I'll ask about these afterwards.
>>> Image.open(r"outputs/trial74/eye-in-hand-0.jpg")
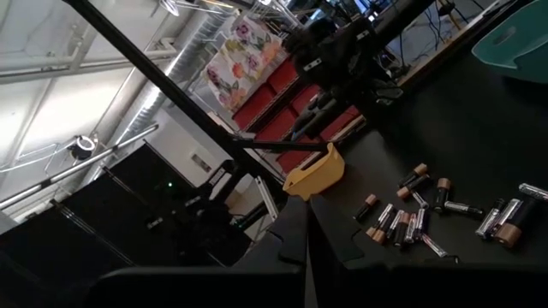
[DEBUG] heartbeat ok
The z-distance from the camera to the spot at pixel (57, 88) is 321 cm.
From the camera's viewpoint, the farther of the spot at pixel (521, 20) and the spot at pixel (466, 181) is the spot at pixel (521, 20).
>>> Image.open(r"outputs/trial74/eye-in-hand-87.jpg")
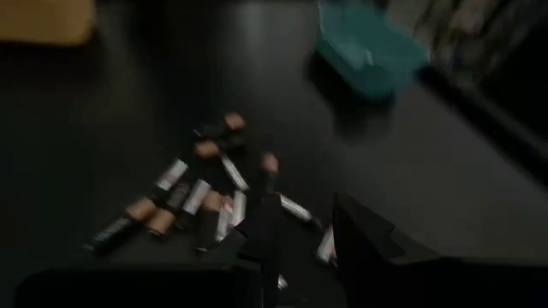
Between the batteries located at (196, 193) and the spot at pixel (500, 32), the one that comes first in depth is the batteries located at (196, 193).
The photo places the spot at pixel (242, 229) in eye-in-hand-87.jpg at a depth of 7 cm.
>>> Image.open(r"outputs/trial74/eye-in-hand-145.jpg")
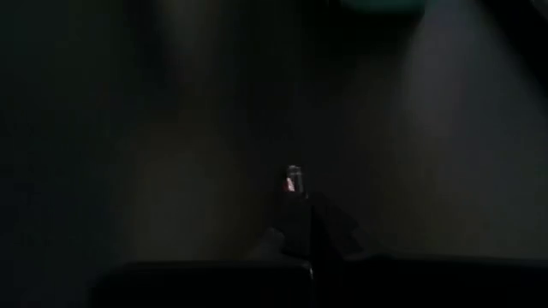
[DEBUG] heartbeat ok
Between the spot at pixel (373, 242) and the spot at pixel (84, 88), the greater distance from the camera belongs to the spot at pixel (84, 88).
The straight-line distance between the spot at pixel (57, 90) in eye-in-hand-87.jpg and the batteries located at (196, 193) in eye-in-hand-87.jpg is 19 cm.
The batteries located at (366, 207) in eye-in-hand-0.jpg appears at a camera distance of 45 cm.
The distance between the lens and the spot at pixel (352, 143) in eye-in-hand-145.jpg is 14 cm.
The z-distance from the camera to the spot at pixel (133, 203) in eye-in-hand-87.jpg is 22 cm.
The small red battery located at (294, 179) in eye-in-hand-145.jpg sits 13 cm from the camera.
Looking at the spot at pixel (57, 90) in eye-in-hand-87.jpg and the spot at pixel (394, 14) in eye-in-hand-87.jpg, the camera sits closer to the spot at pixel (57, 90) in eye-in-hand-87.jpg.
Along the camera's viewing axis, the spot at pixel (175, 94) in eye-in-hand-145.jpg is 14 cm out.
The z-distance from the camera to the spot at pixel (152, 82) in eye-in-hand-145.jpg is 14 cm.
